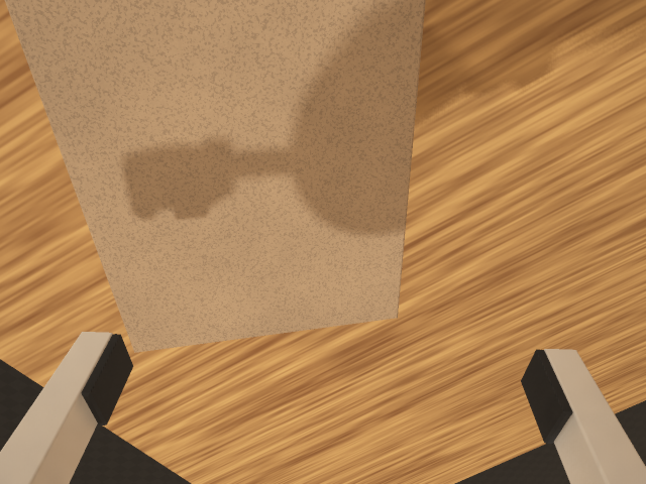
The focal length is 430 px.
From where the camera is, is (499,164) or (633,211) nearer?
(499,164)

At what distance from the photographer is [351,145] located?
0.495 feet

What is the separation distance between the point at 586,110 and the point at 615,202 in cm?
7.6

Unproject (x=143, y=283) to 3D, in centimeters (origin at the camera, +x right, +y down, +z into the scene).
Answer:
(-6.9, 1.6, 16.7)

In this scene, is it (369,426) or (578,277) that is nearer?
(578,277)

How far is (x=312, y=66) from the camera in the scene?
0.14 meters

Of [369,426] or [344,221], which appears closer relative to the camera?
[344,221]

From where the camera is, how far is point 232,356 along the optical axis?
0.31 metres

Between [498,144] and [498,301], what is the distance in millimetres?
126

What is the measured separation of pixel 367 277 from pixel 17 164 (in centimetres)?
18.3

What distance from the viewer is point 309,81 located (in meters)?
0.14

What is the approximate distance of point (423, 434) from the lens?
15.73 inches

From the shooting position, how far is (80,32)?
121 millimetres

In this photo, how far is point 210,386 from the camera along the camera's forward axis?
0.32 meters

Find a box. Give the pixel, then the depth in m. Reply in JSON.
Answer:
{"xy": [234, 155], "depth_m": 0.146}

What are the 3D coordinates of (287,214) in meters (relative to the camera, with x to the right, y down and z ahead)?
(-0.013, -0.010, 0.161)

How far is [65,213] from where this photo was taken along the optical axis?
0.23m

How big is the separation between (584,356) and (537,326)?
7.2 cm
